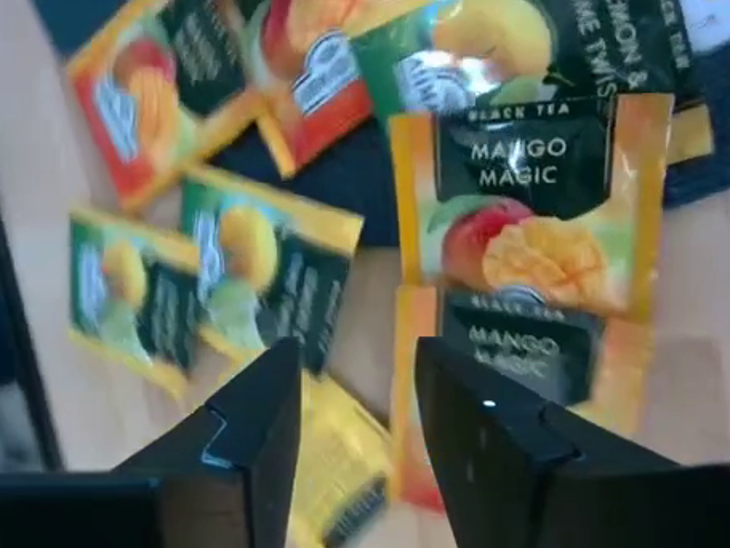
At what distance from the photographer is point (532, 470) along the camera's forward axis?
0.209ft

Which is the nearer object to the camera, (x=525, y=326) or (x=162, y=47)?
(x=525, y=326)

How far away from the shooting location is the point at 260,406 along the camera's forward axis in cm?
7.3

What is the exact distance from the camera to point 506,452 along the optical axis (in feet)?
0.229

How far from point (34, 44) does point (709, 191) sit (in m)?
0.250

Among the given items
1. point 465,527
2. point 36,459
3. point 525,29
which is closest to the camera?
point 465,527

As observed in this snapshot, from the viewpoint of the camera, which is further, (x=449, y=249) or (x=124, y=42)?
(x=124, y=42)

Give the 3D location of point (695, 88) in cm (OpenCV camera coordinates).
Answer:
(7.5, -4.2, 12.6)

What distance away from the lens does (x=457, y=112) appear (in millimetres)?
143

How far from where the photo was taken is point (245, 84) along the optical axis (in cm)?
17.3

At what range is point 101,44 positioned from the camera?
19.7 centimetres

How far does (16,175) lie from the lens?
22.7cm

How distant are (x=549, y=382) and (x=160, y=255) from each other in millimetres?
142

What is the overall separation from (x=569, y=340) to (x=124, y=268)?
16.3 cm

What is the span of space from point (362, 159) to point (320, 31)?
4.1 cm

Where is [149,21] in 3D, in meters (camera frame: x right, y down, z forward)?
(-0.079, -0.093, 0.186)

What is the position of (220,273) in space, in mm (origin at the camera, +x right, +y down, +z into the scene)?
(-52, 0, 184)

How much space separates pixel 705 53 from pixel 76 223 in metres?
0.220

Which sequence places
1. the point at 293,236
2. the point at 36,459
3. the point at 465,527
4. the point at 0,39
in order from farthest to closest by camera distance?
the point at 36,459 → the point at 0,39 → the point at 293,236 → the point at 465,527

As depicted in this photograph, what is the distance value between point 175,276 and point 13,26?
5.48 inches

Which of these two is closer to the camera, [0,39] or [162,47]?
[162,47]

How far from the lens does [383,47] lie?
0.494ft

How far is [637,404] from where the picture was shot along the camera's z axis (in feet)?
0.454
